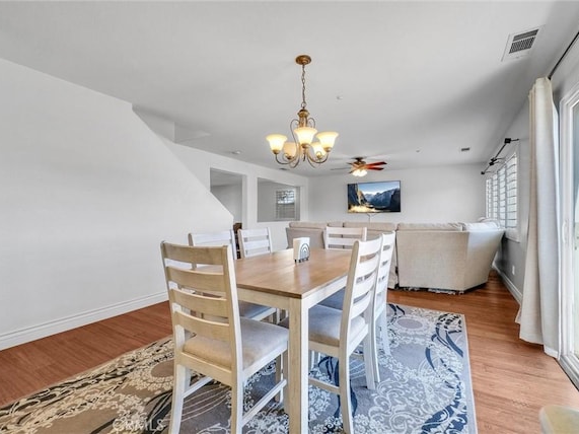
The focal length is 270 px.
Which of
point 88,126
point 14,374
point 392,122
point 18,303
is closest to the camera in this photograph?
point 14,374

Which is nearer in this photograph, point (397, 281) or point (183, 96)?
point (183, 96)

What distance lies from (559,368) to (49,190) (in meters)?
4.38

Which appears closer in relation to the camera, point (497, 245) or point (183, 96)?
point (183, 96)

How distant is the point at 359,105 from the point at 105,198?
3031 millimetres

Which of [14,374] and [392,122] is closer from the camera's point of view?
[14,374]

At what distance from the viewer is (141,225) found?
3254mm

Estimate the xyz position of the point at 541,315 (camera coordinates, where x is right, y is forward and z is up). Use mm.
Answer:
(1963, 2074, -767)

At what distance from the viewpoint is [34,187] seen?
2.47 metres

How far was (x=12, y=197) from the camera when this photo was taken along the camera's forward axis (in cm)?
235

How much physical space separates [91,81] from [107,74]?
0.91 ft

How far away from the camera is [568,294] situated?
6.53ft

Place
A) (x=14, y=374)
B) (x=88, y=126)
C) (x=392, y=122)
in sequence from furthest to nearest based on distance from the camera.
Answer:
(x=392, y=122) > (x=88, y=126) > (x=14, y=374)

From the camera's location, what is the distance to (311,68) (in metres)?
2.39

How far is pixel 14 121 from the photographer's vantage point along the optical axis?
2367mm

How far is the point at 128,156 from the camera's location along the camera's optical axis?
10.3 ft

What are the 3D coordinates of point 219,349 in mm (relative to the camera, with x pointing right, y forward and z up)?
(-313, 1223, -593)

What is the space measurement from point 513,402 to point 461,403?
1.01ft

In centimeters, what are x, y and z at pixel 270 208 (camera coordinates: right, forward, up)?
(-66, 945, 30)

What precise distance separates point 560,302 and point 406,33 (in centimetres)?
230

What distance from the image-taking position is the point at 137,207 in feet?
10.5

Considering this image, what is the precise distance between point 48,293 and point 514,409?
3653 mm

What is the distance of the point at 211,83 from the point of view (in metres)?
2.71
